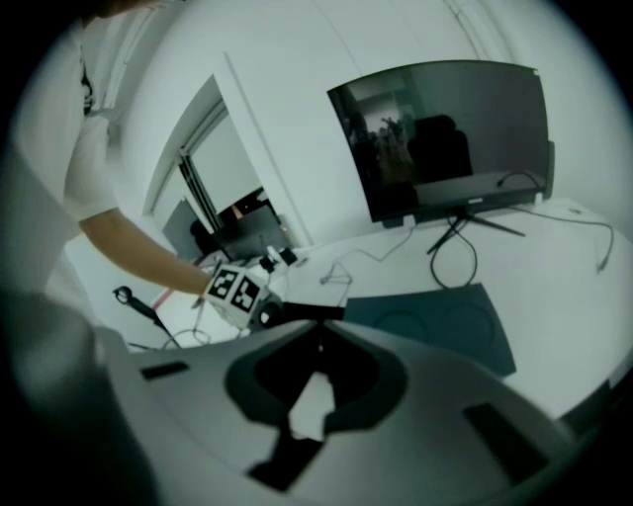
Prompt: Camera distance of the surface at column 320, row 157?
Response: roughly 0.554 m

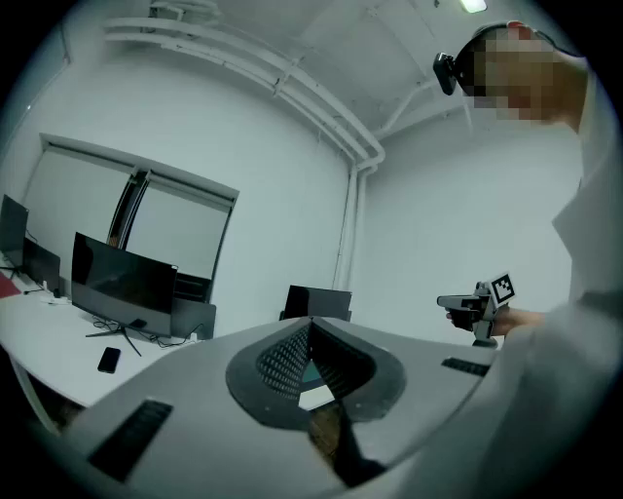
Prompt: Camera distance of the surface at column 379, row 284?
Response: roughly 1.462 m

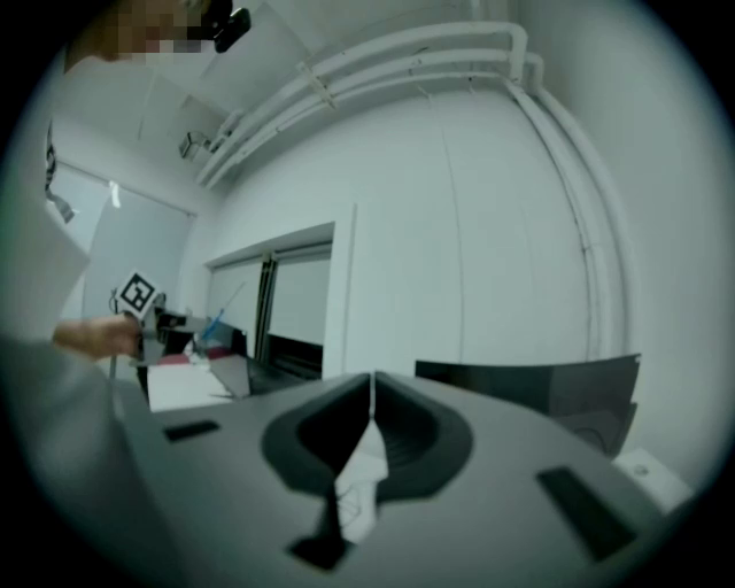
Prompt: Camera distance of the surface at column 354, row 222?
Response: roughly 0.814 m

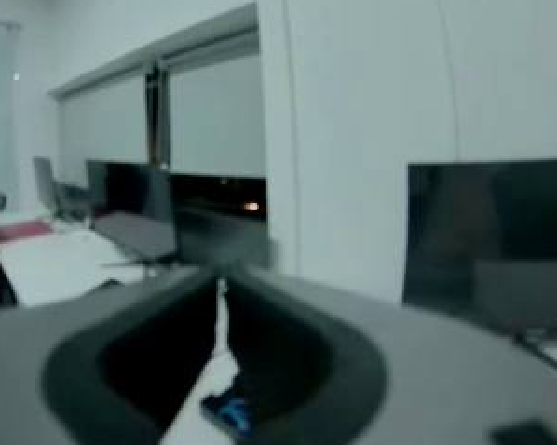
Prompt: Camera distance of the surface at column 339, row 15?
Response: roughly 0.711 m

